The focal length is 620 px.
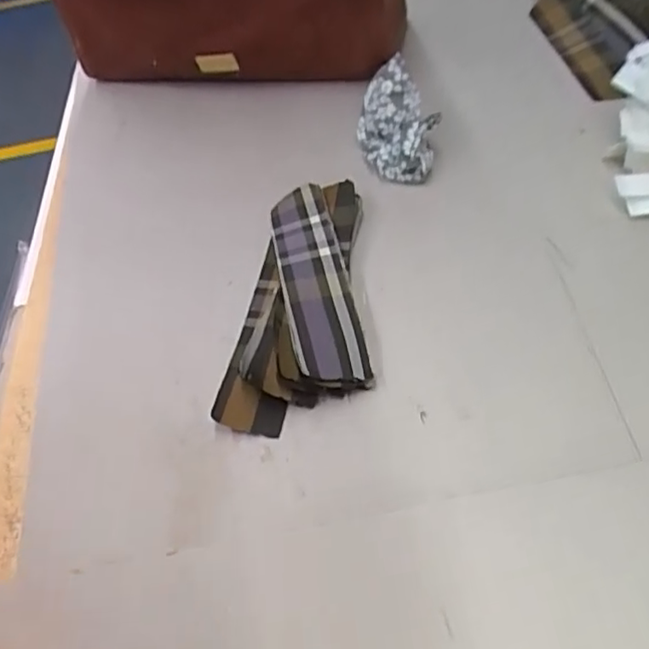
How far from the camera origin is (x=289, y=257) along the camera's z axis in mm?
327

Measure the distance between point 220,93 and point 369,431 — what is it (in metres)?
0.317

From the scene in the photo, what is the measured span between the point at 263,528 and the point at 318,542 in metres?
0.023

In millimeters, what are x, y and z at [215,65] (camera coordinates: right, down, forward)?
(-78, -186, 445)

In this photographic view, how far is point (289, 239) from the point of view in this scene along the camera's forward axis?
338 millimetres

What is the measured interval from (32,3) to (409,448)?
8.556ft

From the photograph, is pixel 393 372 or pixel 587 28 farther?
pixel 587 28

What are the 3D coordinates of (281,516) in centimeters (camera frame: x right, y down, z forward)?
(-1.7, 7.6, 24.6)

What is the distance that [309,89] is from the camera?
46.1 centimetres

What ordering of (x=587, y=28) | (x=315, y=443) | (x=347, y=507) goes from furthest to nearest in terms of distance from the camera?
(x=587, y=28), (x=315, y=443), (x=347, y=507)

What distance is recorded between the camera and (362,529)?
0.239 meters

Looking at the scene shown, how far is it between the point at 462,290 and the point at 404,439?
97mm

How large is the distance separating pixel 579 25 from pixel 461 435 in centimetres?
34.6

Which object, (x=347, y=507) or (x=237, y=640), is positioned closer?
(x=237, y=640)

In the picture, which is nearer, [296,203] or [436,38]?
[296,203]

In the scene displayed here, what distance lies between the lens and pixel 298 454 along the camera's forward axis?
26.6 centimetres

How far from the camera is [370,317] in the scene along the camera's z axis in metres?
0.301

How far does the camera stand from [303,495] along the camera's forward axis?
25.1cm

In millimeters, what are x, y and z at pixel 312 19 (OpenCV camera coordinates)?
(-9, -212, 432)

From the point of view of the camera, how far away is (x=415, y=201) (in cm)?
36.4

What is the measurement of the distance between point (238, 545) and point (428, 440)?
0.291 ft

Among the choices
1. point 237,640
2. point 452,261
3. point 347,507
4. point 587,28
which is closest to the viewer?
point 237,640

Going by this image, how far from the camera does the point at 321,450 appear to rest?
266 mm
